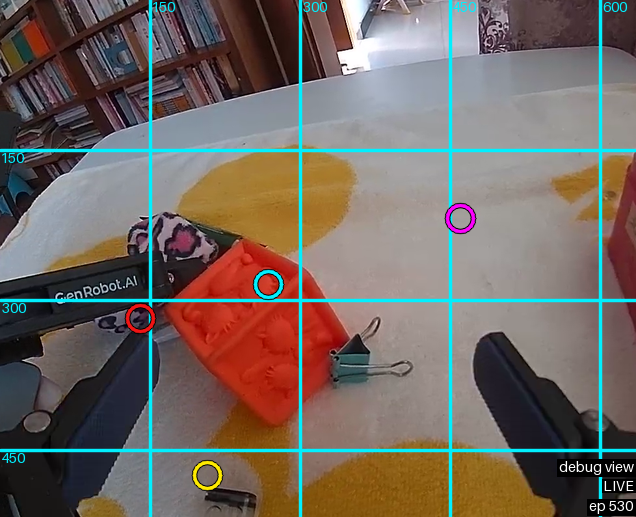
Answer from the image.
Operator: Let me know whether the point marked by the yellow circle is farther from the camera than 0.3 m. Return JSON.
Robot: {"value": false}
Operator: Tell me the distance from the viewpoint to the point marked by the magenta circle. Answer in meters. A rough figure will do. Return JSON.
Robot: {"value_m": 0.23}
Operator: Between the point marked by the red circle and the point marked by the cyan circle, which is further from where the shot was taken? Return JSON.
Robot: {"value": "point marked by the red circle"}
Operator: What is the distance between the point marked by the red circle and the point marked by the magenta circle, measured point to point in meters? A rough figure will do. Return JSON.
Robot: {"value_m": 0.20}
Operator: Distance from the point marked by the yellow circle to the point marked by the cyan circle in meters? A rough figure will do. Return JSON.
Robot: {"value_m": 0.09}
